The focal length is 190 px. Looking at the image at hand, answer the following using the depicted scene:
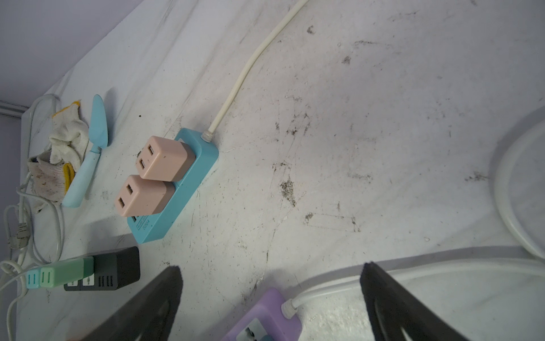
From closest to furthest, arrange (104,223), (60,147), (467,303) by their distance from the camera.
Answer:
(467,303), (104,223), (60,147)

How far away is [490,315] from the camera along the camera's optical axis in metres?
0.14

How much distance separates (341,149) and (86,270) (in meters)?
0.39

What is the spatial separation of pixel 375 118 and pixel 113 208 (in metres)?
0.43

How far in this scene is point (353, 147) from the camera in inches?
7.46

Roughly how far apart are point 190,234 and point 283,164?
160 mm

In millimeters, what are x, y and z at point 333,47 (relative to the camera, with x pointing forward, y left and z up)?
(206, -69, 118)

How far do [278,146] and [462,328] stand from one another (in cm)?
20.8

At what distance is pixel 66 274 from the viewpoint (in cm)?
26.8

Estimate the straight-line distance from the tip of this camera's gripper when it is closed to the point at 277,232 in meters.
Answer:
0.12

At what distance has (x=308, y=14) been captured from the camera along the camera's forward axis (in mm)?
221

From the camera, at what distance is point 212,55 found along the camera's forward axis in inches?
10.84

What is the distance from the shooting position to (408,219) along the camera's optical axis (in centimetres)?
16.6

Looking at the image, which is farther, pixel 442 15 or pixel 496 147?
pixel 442 15

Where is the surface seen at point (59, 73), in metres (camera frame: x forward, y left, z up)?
(0.502, 0.550, 0.224)

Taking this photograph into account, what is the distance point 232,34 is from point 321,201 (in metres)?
0.24

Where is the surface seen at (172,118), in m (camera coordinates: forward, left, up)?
(0.298, 0.150, 0.068)

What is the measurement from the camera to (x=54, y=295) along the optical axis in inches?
15.70

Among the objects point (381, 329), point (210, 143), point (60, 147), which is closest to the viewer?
point (381, 329)

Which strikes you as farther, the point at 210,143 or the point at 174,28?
the point at 174,28

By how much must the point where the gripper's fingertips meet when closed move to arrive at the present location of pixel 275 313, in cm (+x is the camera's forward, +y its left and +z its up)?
(8.5, -0.7, -8.0)

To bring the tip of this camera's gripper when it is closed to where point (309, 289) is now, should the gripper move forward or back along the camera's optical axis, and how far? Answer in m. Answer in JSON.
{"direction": "forward", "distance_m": 0.100}

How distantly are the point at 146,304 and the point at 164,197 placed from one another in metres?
0.18

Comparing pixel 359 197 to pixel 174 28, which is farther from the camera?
pixel 174 28

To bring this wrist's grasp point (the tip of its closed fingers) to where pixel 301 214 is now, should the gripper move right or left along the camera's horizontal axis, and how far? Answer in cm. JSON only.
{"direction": "right", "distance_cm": 3.5}

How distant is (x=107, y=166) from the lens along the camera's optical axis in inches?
14.15

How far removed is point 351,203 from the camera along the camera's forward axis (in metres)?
0.18
